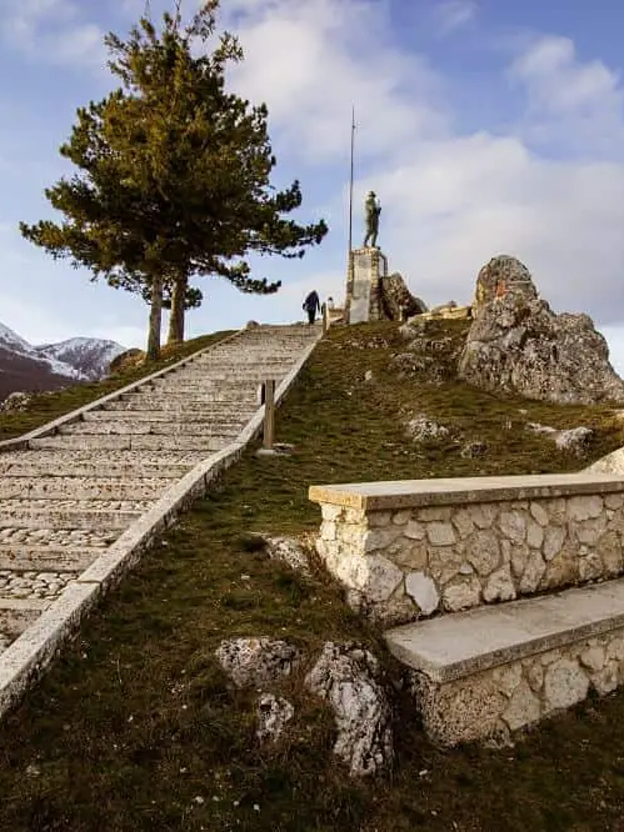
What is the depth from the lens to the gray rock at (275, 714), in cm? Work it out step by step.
Edges: (274, 694), (274, 741)
Real span across the line of sight ≈ 31.2 cm
Apparent span = 741 - 694 = 47 px
Focal length ≈ 580 px
Distance from the camera = focal length × real span / apparent span = 580 × 31.2 / 47 = 385.0 cm
